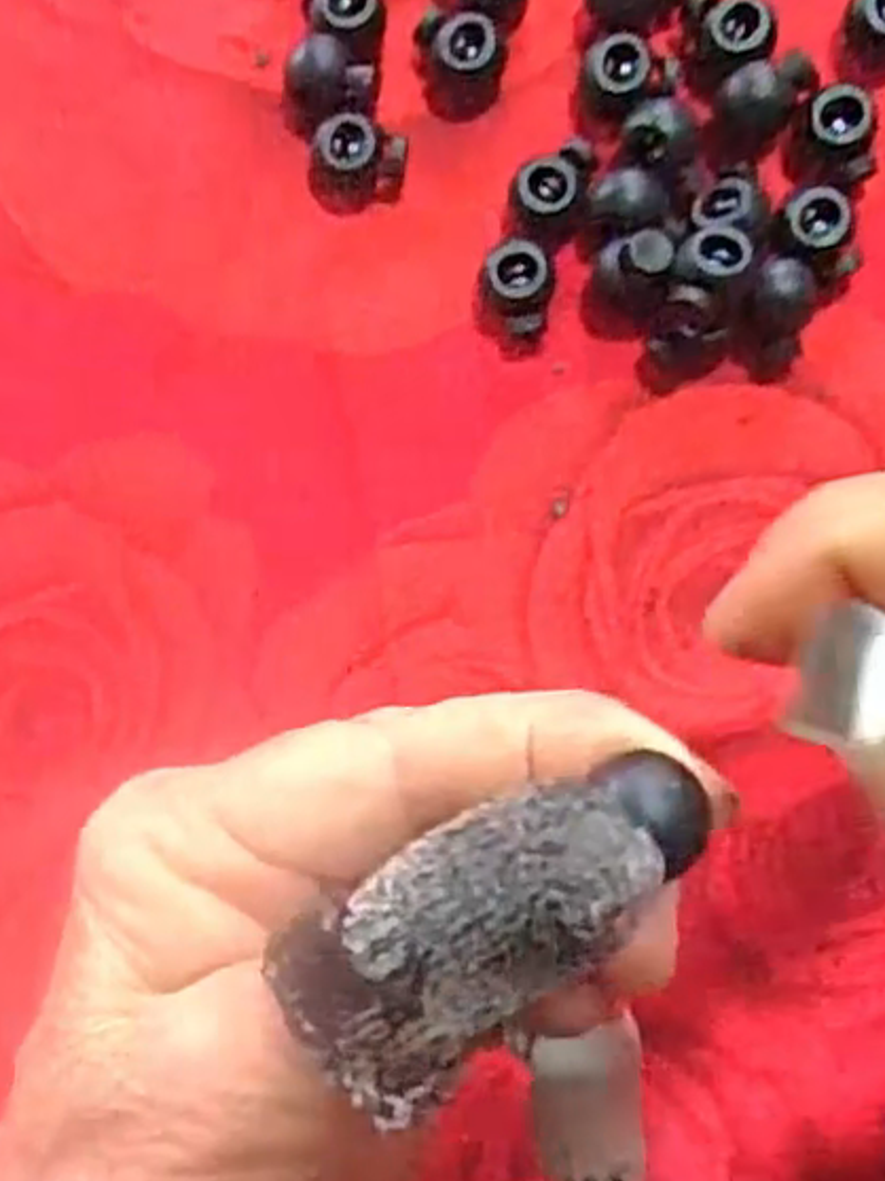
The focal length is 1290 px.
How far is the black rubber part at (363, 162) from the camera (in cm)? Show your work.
Opposite edges: (349, 111), (349, 213)
True span ≈ 2.1 cm
Apparent span = 213 − 111 = 102 px
Distance from the camera = focal length × true span ÷ apparent span = 1290 × 2.1 ÷ 102 = 26.6 cm
